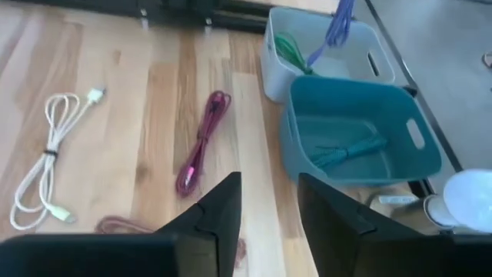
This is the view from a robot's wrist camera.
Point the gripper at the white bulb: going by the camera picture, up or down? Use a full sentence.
In image space, the end effector points at the white bulb after moving down.
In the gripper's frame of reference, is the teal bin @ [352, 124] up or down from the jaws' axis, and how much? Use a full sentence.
The gripper's vertical error to the teal bin @ [352, 124], expressed in its own frame, is 67 millimeters down.
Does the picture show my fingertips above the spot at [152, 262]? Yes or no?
Yes.
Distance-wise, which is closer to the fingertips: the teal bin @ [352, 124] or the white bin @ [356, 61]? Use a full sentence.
From the fingertips, the nearer of the teal bin @ [352, 124] and the white bin @ [356, 61] is the teal bin.
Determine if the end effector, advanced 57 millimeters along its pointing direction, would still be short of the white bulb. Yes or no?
yes
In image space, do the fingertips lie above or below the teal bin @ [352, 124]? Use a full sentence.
The fingertips appear below the teal bin @ [352, 124] in the shot.
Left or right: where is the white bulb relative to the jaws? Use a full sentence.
In the photo, the white bulb is found to the right of the gripper.
